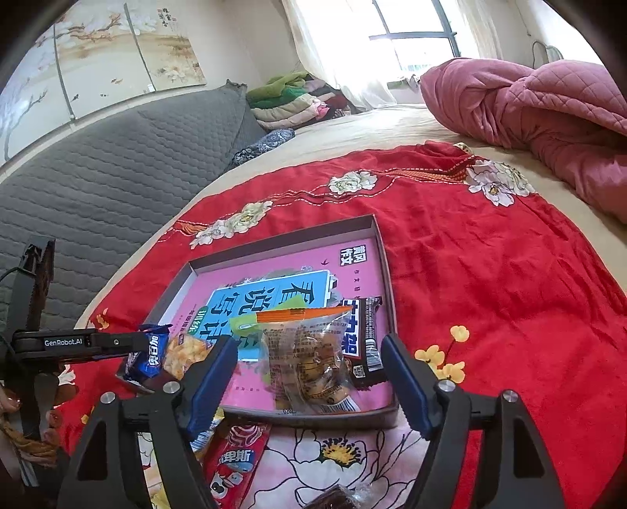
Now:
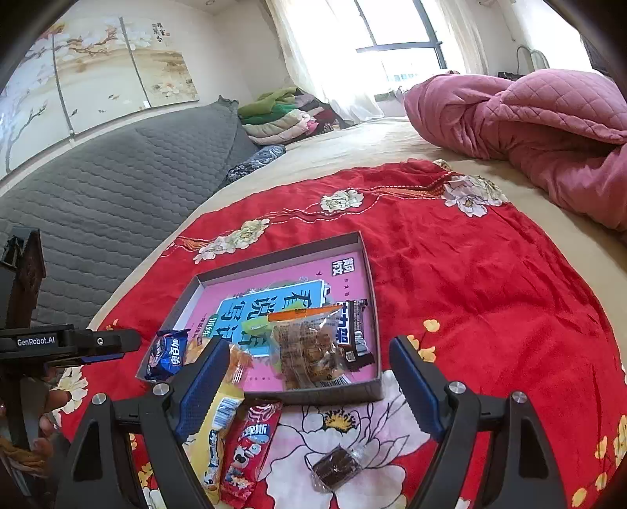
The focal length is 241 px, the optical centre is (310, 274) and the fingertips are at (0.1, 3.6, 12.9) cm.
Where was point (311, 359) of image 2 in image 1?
[308, 378]
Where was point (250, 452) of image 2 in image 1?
[229, 482]
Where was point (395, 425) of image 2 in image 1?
[410, 462]
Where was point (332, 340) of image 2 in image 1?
[337, 351]
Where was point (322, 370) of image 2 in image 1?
[321, 392]
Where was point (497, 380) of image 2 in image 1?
[538, 409]
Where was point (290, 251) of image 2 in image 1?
[292, 236]
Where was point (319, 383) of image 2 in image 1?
[318, 407]
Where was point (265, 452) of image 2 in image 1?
[248, 482]
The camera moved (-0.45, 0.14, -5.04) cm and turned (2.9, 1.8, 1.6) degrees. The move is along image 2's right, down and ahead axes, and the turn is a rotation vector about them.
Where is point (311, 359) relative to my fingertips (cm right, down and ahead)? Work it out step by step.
Match in image 1: (308, 378)
Lens distortion: small
Without the rotation = (308, 378) rotated by (-2.9, -1.8, -1.6) degrees = (303, 393)
Disparity in y = 393 - 359 = 34 px
Pixels from centre = 393 - 274 = 119 px
Depth = (focal length · move down - pixels from centre · move ahead) / disparity = (241 · 0.14 - 119 · (-5.04)) / 34 = (33.74 - (-599.76)) / 34 = 633.5 / 34 = 18.6 cm
Right of the camera ≈ 0.1 cm
Down from the camera ≈ 6.9 cm
From the fingertips = (right, down, depth) - fingertips = (0.1, 6.9, 18.6) - (0.1, 3.6, 12.9) = (0.0, 3.3, 5.7) cm
Between the fingers? no
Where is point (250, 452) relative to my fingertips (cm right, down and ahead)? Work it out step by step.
Match in image 1: (229, 482)
Lens distortion: too large to triangulate
Depth by eye ≈ 14.9 cm
Right of the camera ≈ -4.8 cm
Down from the camera ≈ 14.3 cm
From the fingertips = (right, down, depth) - fingertips = (-4.8, 14.3, 14.9) - (0.1, 3.6, 12.9) = (-4.9, 10.7, 2.0) cm
Between the fingers? no
